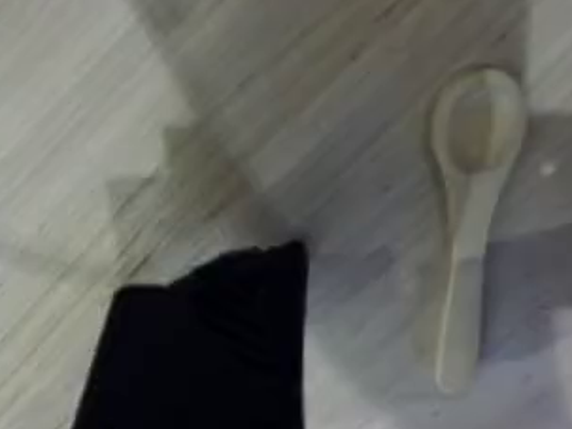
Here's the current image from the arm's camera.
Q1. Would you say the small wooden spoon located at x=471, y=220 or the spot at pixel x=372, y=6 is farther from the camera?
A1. the small wooden spoon located at x=471, y=220

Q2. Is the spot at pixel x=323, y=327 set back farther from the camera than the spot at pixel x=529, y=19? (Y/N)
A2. Y

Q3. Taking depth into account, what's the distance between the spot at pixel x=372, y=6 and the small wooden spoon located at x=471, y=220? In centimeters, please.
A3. 7.0 cm

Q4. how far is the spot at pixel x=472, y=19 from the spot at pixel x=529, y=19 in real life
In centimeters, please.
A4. 1.5 cm

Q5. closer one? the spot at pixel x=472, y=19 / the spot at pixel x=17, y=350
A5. the spot at pixel x=472, y=19

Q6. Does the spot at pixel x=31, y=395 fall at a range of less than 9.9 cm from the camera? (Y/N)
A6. N

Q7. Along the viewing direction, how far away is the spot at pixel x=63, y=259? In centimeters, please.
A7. 20.1 cm

